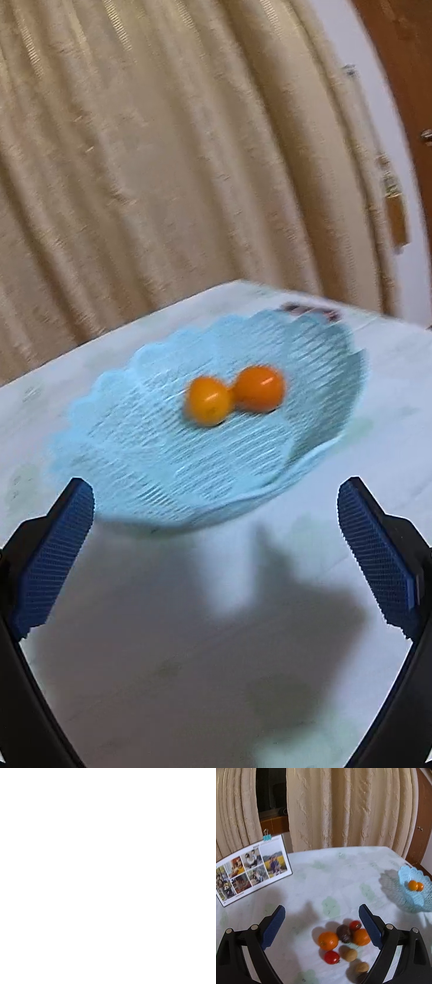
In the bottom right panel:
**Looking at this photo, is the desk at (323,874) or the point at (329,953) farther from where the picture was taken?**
the desk at (323,874)

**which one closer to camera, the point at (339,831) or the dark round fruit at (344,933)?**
the dark round fruit at (344,933)

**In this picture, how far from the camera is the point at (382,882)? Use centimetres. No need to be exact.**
32 cm

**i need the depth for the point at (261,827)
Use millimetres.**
475 mm

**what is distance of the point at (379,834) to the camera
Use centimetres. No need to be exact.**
73 cm

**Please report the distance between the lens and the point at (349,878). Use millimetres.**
331 mm

